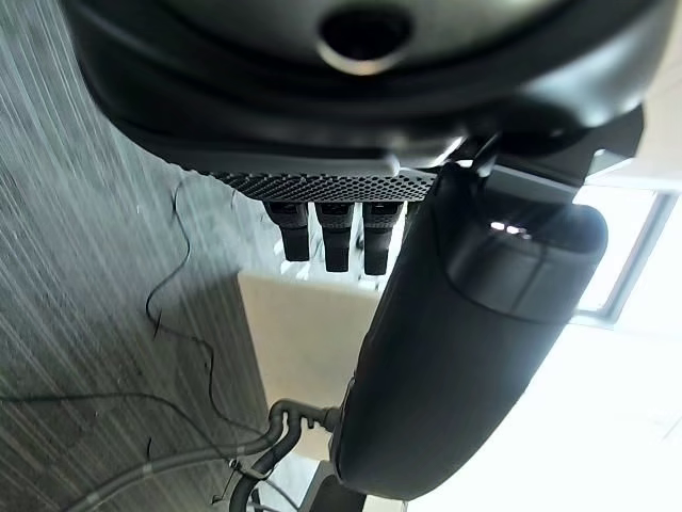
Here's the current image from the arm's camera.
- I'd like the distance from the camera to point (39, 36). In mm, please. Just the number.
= 562
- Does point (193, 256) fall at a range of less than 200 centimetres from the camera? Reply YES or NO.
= YES
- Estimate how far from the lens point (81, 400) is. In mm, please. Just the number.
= 757
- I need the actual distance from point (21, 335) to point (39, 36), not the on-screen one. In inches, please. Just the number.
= 21.9
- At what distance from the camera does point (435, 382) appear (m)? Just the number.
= 0.068
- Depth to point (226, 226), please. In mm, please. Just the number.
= 1170
